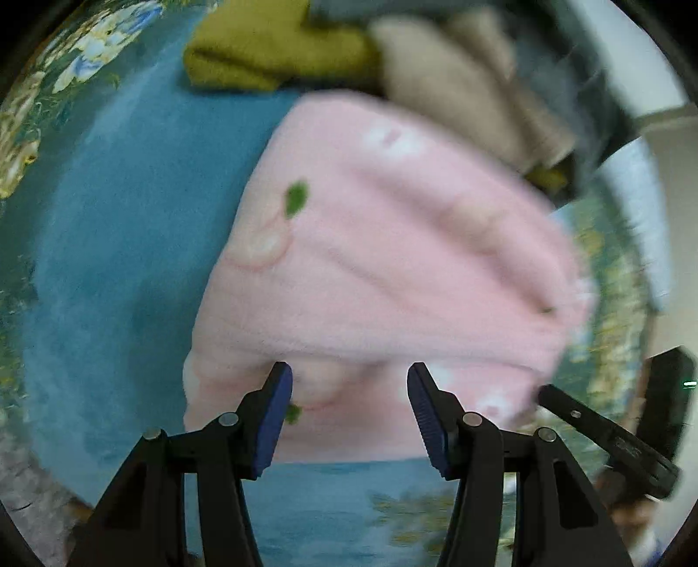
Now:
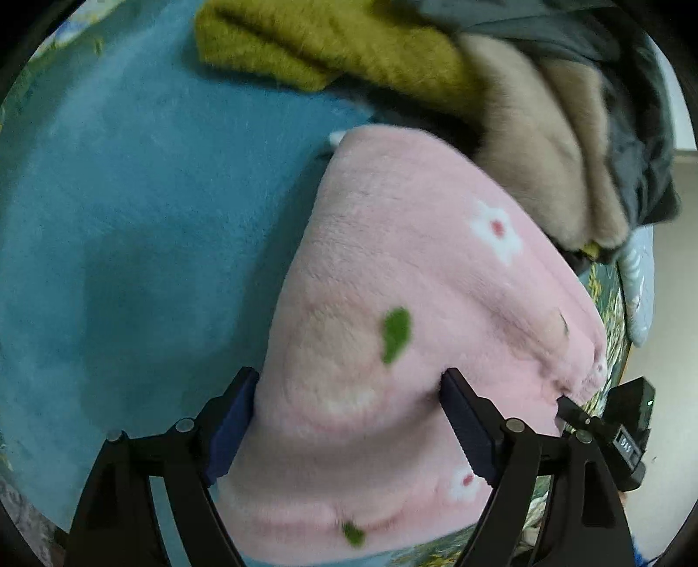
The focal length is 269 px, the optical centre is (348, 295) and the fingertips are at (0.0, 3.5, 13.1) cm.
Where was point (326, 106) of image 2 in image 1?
[281, 101]
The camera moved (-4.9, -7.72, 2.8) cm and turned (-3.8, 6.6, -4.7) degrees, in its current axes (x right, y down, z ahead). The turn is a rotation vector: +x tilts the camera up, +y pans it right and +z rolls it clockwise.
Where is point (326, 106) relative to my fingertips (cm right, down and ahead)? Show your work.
Same point in image 1: (281, 101)
Lens distortion: too large to triangulate
Estimated depth ≈ 14.9 cm
Right of the camera ≈ -1.5 cm
Down from the camera ≈ -12.9 cm
From the fingertips = (right, down, depth) − fingertips = (-1.5, -12.9, 14.9) − (0.0, 3.5, 13.1) = (-1.5, -16.4, 1.8) cm
Would closing now pinch that exact spot? no
